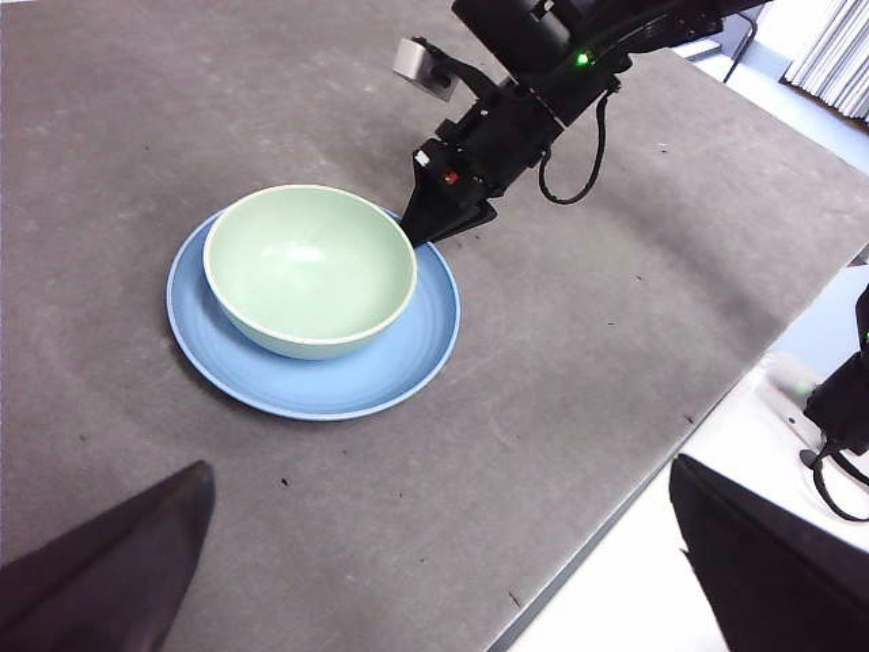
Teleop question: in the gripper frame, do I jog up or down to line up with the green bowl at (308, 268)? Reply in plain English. In gripper coordinates, pointing straight at the green bowl at (308, 268) requires the gripper to move down.
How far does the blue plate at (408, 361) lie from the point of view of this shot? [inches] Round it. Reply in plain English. Maybe 18 inches.
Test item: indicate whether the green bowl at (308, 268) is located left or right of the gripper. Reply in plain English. It's left for the green bowl at (308, 268).
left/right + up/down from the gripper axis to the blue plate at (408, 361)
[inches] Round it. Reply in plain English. Go 1 inch to the left and 4 inches down.
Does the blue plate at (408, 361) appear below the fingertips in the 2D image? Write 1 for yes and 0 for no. 0.
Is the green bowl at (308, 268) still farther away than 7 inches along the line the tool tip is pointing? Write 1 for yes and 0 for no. 1
